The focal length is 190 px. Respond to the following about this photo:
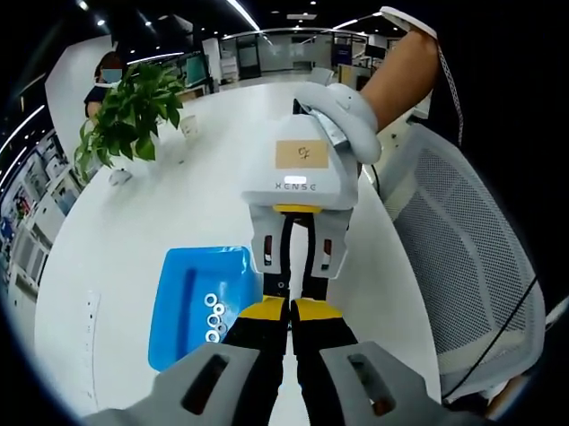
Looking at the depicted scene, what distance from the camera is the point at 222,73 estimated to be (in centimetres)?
453.7

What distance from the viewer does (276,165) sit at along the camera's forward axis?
0.298 feet

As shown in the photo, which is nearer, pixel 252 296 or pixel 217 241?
pixel 252 296

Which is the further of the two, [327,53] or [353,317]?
[327,53]

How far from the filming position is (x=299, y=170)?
0.09 m

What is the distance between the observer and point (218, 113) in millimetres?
799

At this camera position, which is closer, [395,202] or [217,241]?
[217,241]

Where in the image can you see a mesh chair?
(464, 267)

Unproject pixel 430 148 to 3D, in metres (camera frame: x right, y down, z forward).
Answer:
(0.253, -0.113, 0.244)

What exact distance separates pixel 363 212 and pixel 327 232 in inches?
7.56

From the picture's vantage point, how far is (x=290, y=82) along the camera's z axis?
1.28 meters

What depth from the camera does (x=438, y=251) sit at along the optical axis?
0.24m

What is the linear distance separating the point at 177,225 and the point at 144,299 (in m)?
0.16

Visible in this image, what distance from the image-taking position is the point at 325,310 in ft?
0.29

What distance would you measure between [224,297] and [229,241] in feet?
0.31

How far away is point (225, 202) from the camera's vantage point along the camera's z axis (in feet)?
1.17

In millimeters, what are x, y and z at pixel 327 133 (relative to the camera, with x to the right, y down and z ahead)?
(23, -43, 93)

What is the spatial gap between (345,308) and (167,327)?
232 mm
